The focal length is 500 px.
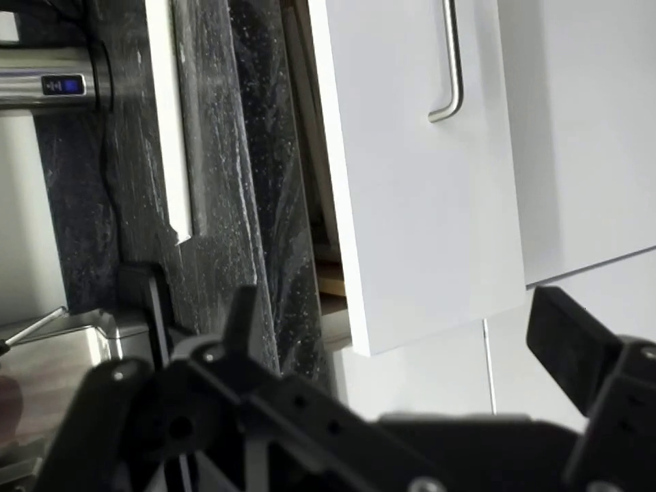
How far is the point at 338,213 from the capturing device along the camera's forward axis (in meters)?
0.34

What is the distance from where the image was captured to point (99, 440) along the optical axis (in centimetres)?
8.5

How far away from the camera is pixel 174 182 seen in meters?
0.47

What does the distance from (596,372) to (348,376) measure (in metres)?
0.27

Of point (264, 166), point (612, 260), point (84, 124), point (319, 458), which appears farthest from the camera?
point (84, 124)

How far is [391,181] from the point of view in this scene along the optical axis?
13.67 inches

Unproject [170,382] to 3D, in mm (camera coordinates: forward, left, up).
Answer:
(111, 36, -31)

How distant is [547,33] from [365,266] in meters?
0.33

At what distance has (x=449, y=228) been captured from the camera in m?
0.37

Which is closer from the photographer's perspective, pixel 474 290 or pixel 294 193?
pixel 294 193

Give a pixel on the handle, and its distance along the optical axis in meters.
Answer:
(455,62), 0.336 meters

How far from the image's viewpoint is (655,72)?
0.61 metres

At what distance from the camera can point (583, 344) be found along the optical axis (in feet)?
0.44

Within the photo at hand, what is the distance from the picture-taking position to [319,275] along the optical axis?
0.38m

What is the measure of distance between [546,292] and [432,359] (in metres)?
0.29

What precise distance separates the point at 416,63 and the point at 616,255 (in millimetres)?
359

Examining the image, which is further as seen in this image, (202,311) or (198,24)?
(202,311)

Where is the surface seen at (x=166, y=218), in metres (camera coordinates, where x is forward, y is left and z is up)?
(0.559, 0.184, 0.031)
